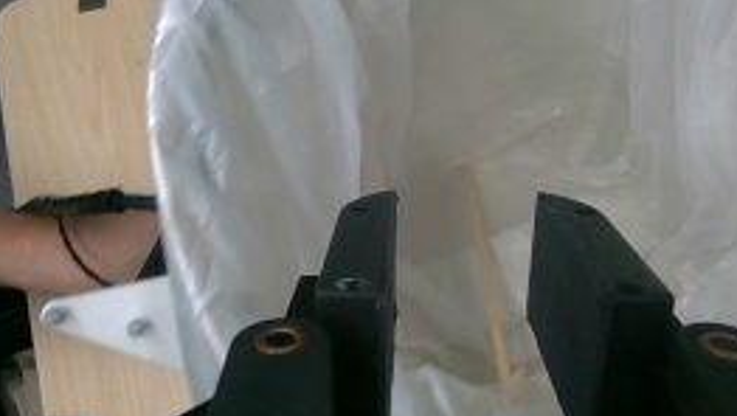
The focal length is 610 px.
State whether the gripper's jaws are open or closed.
The gripper's jaws are open.

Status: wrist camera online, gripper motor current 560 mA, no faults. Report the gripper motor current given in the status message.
560 mA

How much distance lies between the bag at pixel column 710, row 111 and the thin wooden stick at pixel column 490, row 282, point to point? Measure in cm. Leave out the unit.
16.0

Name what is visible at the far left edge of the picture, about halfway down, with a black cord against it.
a person's arm

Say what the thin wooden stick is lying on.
translucent plastic sheeting

